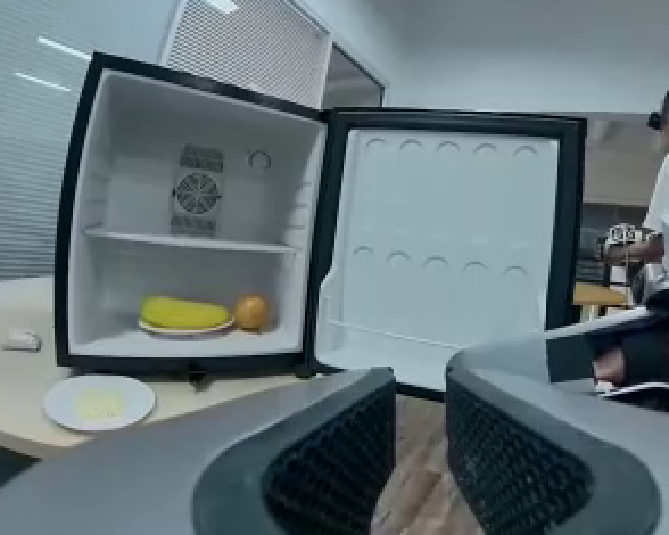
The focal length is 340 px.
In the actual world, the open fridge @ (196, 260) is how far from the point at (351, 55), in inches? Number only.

91.4

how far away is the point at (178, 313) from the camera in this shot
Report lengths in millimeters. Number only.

619

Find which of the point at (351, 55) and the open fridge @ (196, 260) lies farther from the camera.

point at (351, 55)

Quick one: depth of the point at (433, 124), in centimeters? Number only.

47.6

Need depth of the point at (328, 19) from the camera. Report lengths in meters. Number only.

2.095

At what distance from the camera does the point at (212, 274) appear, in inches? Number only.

29.7

